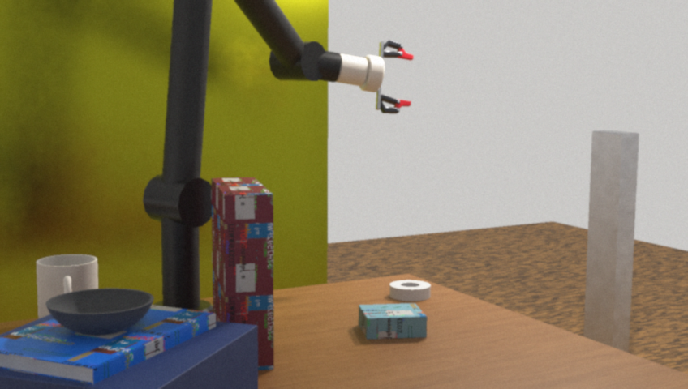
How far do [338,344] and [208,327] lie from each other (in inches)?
10.60

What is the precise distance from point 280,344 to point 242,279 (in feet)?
0.551

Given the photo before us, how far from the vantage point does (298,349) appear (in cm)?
127.1

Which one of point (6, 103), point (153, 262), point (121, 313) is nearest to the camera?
point (121, 313)

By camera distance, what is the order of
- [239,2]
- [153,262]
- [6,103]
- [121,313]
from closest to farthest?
[121,313], [239,2], [6,103], [153,262]

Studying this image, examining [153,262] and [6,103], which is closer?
[6,103]

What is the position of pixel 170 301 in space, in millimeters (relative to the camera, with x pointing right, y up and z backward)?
(-242, -150, -1334)

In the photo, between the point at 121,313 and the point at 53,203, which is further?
the point at 53,203

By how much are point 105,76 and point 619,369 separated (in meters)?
1.059

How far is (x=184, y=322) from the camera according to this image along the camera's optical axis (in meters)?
1.046

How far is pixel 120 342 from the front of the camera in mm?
972

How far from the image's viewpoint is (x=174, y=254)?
1.323m

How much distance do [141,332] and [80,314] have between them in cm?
7.3

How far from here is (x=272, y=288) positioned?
117.2cm

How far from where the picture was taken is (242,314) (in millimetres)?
1169

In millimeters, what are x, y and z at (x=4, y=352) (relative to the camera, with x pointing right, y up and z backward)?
(-332, -155, -935)

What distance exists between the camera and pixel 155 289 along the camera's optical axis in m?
1.856

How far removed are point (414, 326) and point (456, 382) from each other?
0.620 ft

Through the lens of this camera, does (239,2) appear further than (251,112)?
No

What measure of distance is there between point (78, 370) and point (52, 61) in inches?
37.15

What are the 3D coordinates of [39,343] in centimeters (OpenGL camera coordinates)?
(-30.8, -15.1, -96.8)

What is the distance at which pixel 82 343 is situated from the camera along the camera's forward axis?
0.968 metres

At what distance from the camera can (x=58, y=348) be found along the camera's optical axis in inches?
37.46
